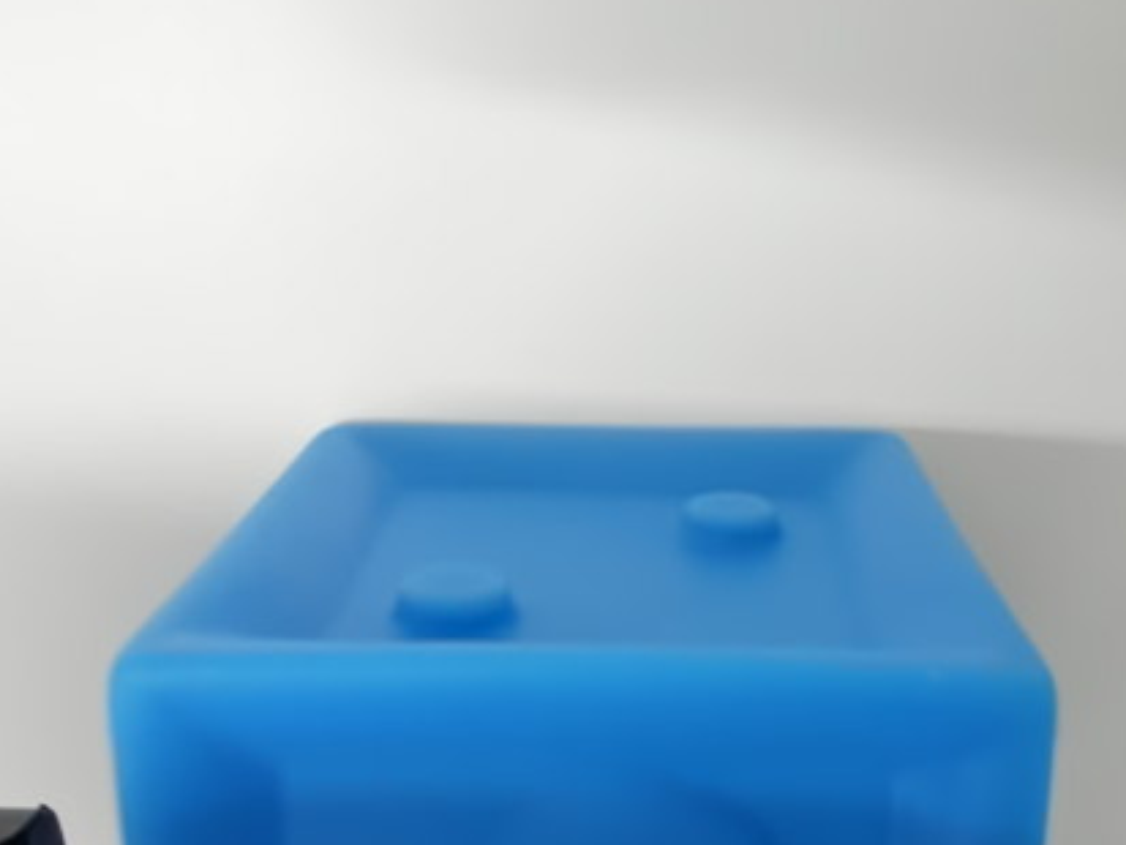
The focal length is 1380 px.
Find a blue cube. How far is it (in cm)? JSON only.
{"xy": [582, 778], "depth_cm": 8.4}
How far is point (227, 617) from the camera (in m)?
0.09
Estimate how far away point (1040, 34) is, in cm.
11.6
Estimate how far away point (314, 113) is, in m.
0.12
